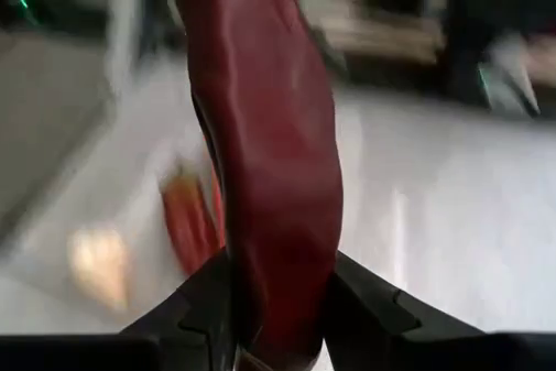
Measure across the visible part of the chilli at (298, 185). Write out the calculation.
True size ~ 2.5 cm
Edge pixels: (225, 198), (341, 179)
Size in the image = sqrt((341 - 225)**2 + (198 - 179)**2) = 118 px
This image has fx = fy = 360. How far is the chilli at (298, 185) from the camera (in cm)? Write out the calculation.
Distance from the camera = focal length * true size / size in the image = 360 * 2.5 / 118 = 7.6 cm
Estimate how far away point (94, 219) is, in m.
0.298
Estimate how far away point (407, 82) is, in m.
0.395
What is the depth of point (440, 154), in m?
0.341
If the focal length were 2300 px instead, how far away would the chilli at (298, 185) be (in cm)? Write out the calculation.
Distance from the camera = focal length * true size / size in the image = 2300 * 2.5 / 118 = 48.7 cm
